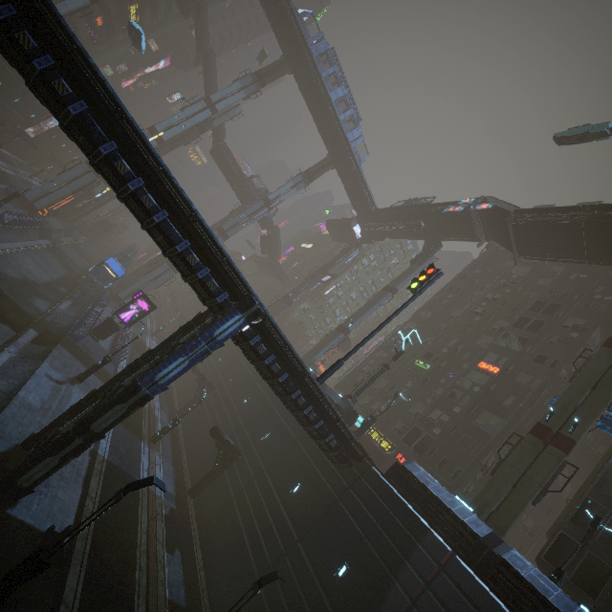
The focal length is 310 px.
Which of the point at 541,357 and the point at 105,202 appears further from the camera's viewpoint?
the point at 105,202

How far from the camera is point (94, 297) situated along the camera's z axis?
38469mm

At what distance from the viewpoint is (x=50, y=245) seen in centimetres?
3997

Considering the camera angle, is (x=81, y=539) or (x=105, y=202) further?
(x=105, y=202)

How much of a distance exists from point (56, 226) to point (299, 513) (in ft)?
170

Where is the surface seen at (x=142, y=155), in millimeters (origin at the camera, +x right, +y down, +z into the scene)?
(-5891, -5410, 10992)

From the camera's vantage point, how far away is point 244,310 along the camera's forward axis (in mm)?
14148

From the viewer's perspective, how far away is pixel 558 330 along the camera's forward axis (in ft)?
108

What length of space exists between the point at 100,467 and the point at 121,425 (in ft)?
18.1

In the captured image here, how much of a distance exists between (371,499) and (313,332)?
183ft

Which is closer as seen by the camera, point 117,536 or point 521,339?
point 117,536

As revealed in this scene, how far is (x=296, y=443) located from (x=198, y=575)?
949cm

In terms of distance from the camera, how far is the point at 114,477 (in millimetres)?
17781

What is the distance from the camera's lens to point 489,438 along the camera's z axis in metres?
27.8

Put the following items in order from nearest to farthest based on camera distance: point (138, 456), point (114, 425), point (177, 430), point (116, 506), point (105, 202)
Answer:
point (114, 425) → point (116, 506) → point (138, 456) → point (177, 430) → point (105, 202)

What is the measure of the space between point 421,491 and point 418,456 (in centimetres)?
1216

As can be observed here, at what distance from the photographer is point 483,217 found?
1471 inches

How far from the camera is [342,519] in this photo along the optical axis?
683 inches

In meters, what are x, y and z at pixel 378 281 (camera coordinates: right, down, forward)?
(18.54, -6.26, 78.56)

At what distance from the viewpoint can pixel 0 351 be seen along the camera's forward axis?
17.4 meters

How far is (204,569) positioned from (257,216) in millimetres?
44028

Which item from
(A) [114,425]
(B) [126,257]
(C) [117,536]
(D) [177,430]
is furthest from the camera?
(B) [126,257]

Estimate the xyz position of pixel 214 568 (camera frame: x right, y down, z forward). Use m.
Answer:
(-5.67, 16.30, 19.00)
